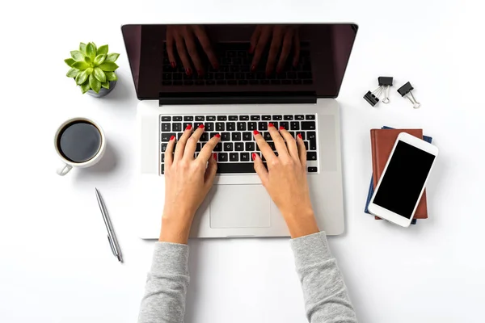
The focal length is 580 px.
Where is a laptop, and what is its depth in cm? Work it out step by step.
Pixel: (238, 115)
Edge pixels: (136, 91), (339, 140)
Size in pixels = sqrt((339 - 136)^2 + (140 - 91)^2) = 209 px
Actual size ≈ 36.2 cm
Depth = focal length * actual size / size in pixels = 580 * 36.2 / 209 = 100.5 cm
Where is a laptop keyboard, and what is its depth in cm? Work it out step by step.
Pixel: (239, 136)
Edge pixels: (160, 135), (315, 138)
Size in pixels = sqrt((315 - 160)^2 + (138 - 135)^2) = 155 px
Actual size ≈ 27.3 cm
Depth = focal length * actual size / size in pixels = 580 * 27.3 / 155 = 102.2 cm
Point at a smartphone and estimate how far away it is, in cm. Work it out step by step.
Pixel: (403, 180)
Edge pixels: (387, 220), (419, 139)
Size in pixels = sqrt((419 - 387)^2 + (220 - 139)^2) = 87 px
Actual size ≈ 15.1 cm
Depth = focal length * actual size / size in pixels = 580 * 15.1 / 87 = 100.7 cm
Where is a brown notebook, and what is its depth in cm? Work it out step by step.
Pixel: (383, 154)
Edge pixels: (378, 129), (418, 218)
Size in pixels = sqrt((418 - 378)^2 + (218 - 129)^2) = 98 px
Actual size ≈ 17.0 cm
Depth = focal length * actual size / size in pixels = 580 * 17.0 / 98 = 100.6 cm
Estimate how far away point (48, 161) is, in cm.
101.9
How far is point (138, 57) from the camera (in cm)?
93.0
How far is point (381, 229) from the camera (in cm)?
101.5
